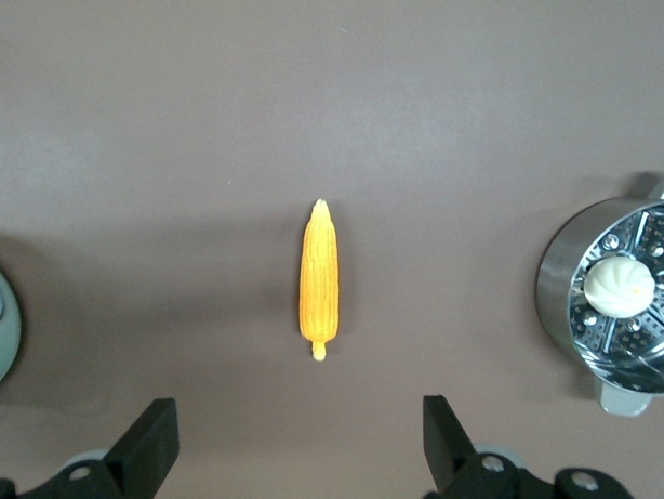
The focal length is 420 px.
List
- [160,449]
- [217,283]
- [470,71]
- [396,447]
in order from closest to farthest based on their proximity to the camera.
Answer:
[160,449]
[470,71]
[217,283]
[396,447]

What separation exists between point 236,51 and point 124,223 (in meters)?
0.262

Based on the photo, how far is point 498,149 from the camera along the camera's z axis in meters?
0.528

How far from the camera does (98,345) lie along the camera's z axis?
57.6 cm

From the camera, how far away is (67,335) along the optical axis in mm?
573

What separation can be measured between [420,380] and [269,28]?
49.9 centimetres

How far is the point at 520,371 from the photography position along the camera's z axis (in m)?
0.583

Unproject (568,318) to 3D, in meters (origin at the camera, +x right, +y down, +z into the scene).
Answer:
(0.283, 0.083, 0.500)

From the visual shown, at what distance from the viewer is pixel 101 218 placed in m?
0.543

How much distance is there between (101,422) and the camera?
59.8cm

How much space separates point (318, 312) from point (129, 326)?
266 millimetres

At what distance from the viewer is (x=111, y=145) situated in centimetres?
52.7

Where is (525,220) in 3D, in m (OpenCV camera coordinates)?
(0.251, -0.038, 0.544)

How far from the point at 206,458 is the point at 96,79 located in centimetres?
53.6

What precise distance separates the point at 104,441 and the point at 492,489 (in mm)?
667

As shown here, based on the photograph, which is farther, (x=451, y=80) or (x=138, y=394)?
(x=138, y=394)

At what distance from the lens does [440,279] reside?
559mm

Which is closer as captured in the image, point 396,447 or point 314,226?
point 314,226

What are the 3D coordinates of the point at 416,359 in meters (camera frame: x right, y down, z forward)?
(0.117, 0.153, 0.580)

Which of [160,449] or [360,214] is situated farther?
[360,214]

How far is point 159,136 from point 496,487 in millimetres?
537

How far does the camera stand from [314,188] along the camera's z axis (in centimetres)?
53.7

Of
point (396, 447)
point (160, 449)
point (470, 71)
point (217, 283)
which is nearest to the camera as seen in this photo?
point (160, 449)
